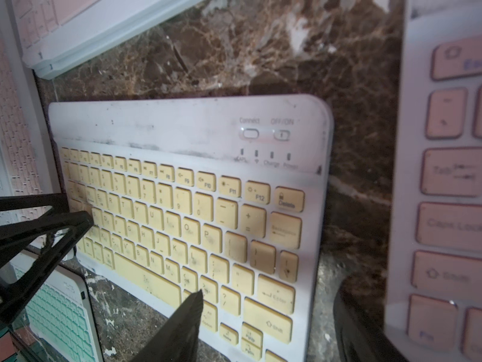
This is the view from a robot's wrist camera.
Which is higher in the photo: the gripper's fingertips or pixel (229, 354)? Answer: the gripper's fingertips
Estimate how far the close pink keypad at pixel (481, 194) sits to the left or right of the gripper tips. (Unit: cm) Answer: 6.9 to the right
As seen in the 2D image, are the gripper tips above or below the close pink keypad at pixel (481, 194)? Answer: below
